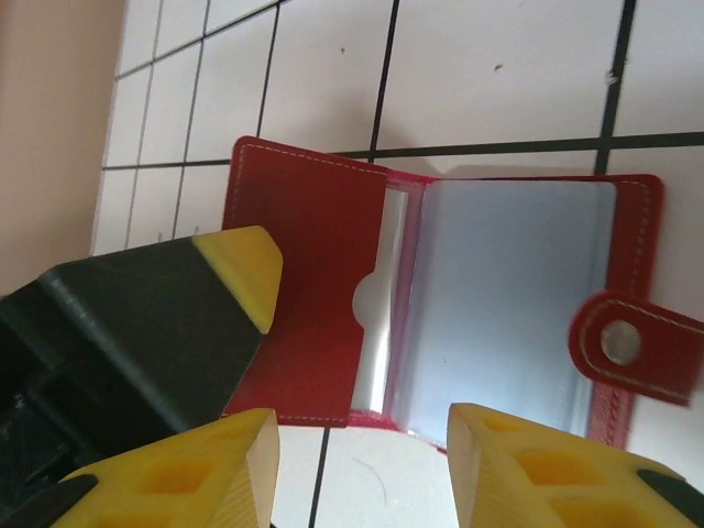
Input: Is the robot's tool lined up with the card holder at x=343, y=219, allowing 4 cm of error?
Output: yes
Input: Is the card holder at x=343, y=219 beyond where the jaws end up after a 3.7 cm advance along their pointing direction?
Output: yes
